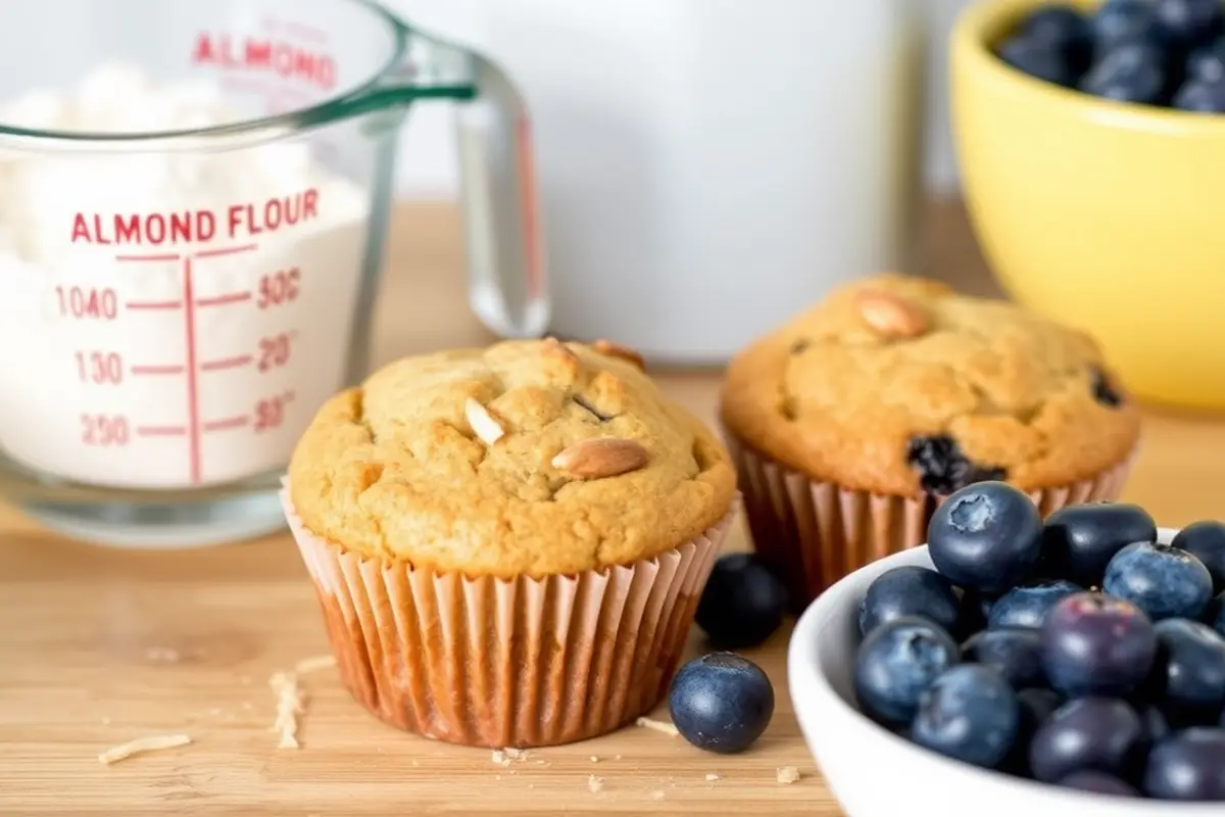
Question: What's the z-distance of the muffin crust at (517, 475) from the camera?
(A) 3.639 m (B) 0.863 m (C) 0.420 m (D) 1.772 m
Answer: C

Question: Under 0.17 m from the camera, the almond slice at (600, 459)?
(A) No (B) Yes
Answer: A

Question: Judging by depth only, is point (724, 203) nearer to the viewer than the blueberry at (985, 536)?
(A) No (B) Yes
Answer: A

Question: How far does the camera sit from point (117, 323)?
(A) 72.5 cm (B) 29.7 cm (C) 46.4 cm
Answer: C

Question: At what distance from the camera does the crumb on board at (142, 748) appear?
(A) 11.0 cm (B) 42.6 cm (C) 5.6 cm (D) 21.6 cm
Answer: B

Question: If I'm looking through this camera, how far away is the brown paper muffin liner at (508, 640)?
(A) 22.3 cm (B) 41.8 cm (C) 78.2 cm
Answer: B

